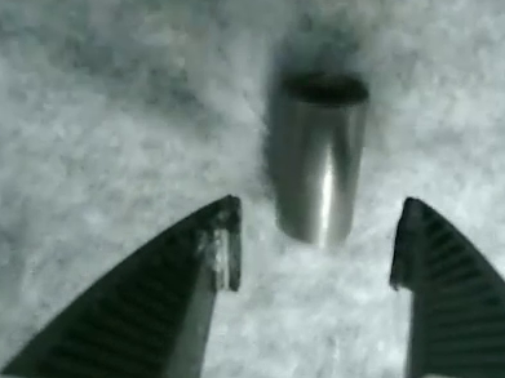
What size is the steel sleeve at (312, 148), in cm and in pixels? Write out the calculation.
Physical span ≈ 3.8 cm
Edges: (301, 240), (323, 71)
Span in pixels = √((323 − 301)² + (240 − 71)²) = 170 px
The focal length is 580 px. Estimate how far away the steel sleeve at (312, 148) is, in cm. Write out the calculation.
Distance = focal length × physical span / span in pixels = 580 × 3.8 / 170 = 13.0 cm
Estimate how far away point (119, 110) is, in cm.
12.9
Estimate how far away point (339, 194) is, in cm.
12.6
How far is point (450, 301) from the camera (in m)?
0.093
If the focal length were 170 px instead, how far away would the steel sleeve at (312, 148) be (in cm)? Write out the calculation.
Distance = focal length × physical span / span in pixels = 170 × 3.8 / 170 = 3.8 cm
